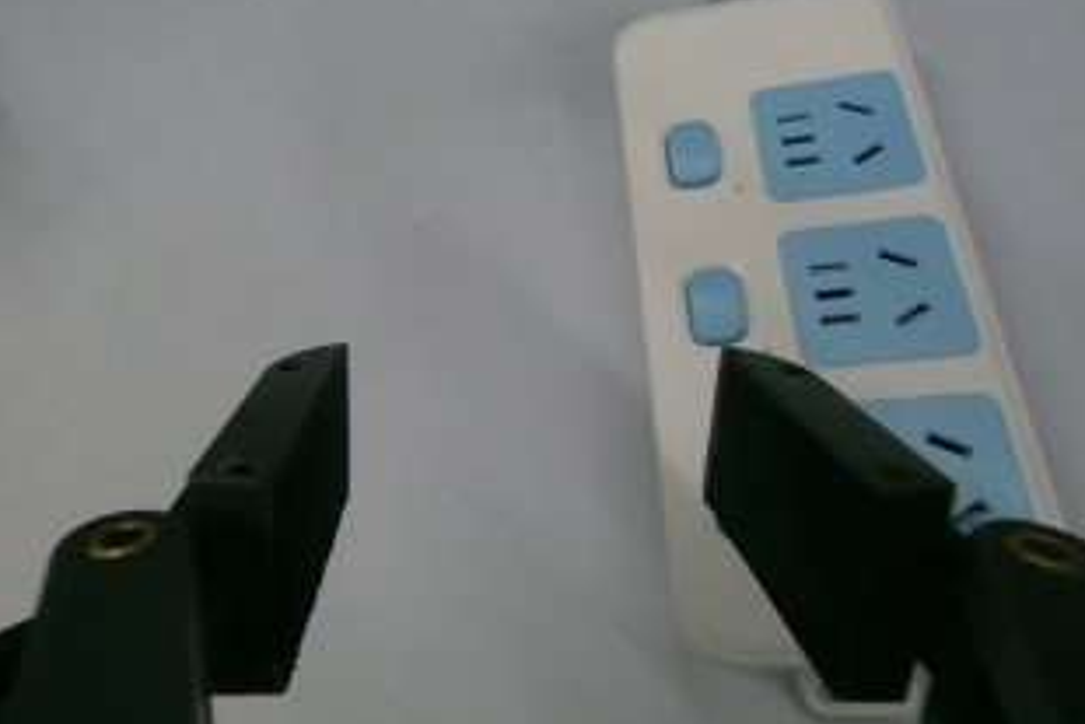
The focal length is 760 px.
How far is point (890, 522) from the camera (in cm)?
7.0
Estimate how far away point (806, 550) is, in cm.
8.1
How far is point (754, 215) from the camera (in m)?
0.176
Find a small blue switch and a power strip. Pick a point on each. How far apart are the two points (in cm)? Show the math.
Small blue switch: at (715, 285), depth ~ 17.0 cm
Power strip: at (803, 239), depth ~ 17.0 cm
Offset in the image plane ~ 2.2 cm
Depth offset = 17.0 - 17.0 = 0.0 cm
Total distance = sqrt(offset in the image plane**2 + depth offset**2) = sqrt(2.2**2 + 0.0**2) = 2.2 cm
